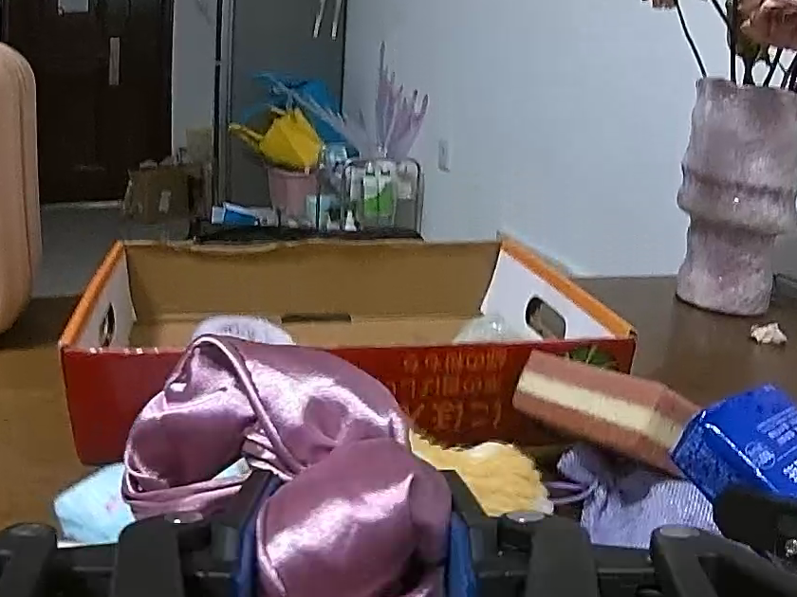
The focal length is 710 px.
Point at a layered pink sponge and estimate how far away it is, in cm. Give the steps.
Location: (599, 408)
Edge pixels: (592, 442), (619, 372)
Span in the image = sqrt((619 - 592)^2 + (442 - 372)^2) = 75 px
True span: about 3.5 cm
Depth = focal length * true span / span in the image = 710 * 3.5 / 75 = 33.1 cm
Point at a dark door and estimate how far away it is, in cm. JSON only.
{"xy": [91, 48], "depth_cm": 426.5}
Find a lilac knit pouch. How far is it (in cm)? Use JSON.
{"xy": [637, 503], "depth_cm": 29.9}
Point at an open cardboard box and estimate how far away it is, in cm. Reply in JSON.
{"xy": [352, 285], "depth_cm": 59.7}
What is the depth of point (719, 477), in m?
0.21
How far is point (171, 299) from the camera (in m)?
0.57
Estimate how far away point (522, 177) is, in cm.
157.7
